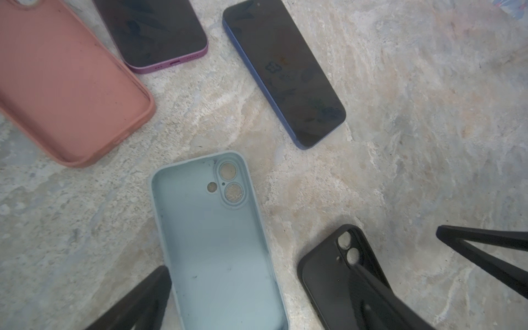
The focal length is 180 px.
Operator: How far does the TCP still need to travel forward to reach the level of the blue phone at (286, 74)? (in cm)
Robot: About 14.4 centimeters.
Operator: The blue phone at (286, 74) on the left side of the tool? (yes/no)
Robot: No.
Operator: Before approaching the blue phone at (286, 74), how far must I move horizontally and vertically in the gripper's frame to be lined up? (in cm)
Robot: 2.9 centimeters right; 8.4 centimeters up.
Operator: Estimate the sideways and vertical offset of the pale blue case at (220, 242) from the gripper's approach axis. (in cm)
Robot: 3.0 centimeters left; 2.9 centimeters down.
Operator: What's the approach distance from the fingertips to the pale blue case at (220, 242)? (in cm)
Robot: About 4.8 centimeters.
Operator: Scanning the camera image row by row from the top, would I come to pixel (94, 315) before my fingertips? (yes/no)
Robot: No.
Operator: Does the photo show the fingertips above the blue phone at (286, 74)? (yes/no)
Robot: No.
